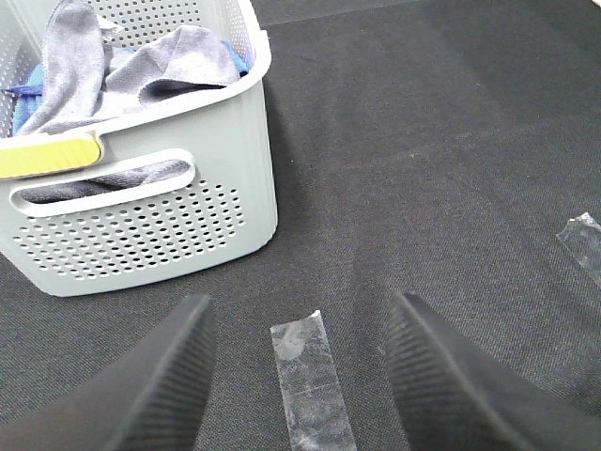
Question: how far do the fingers have to go forward to get to the yellow label at [47, 158]
Roughly is fine.
Answer: 170 mm along the approach axis.

Question: The grey perforated basket at [142, 236]: still ahead of the fingertips after they advance 150 mm in the direction they face?
Answer: Yes.

Question: Along the gripper's pointing direction, how far is the fingertip plane from the grey-lavender towel at [142, 70]? Roughly is fine.
Answer: Approximately 410 mm.

Question: Shift the hand to face the grey-lavender towel at [142, 70]: how much over and up or down? Roughly is fine.
Answer: I'd say 159 mm to the left and 30 mm up.

Question: Exercise: find the lateral displacement from the fingertips to the yellow label at [47, 158]. Roughly is fine.
Answer: 147 mm to the left.

Question: Should you shift left or right to be lined up with the grey perforated basket at [142, 236]?
Answer: Left.

